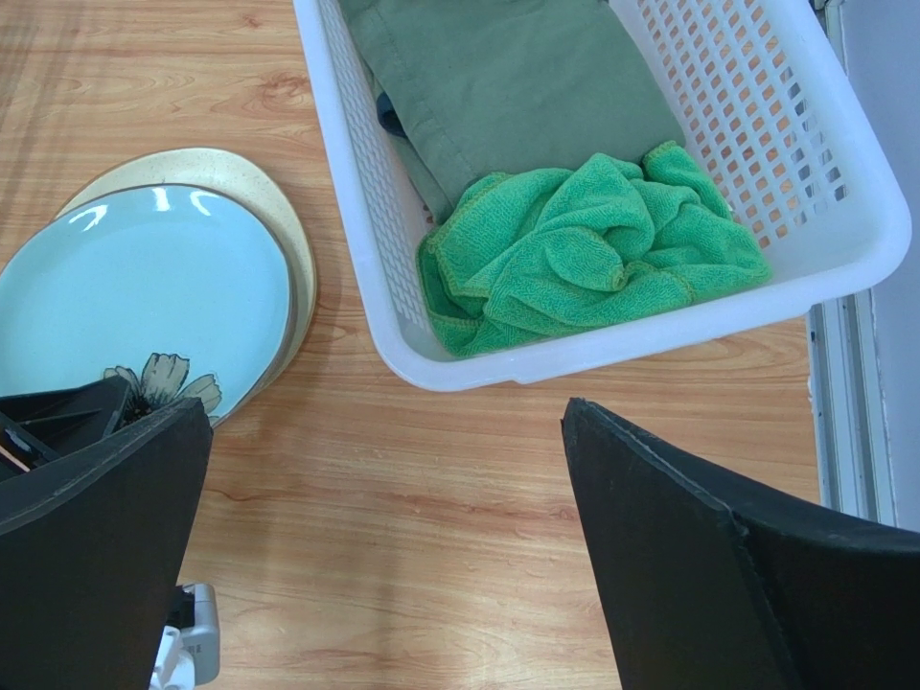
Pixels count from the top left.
Looking at this image, is the white lattice basket seen at x=848, y=216 placed to the right or the left of the pale teal plate seen at x=136, y=295? right
Based on this photo, does the cream bowl seen at x=280, y=216 appear left of the end effector? (yes/no) yes
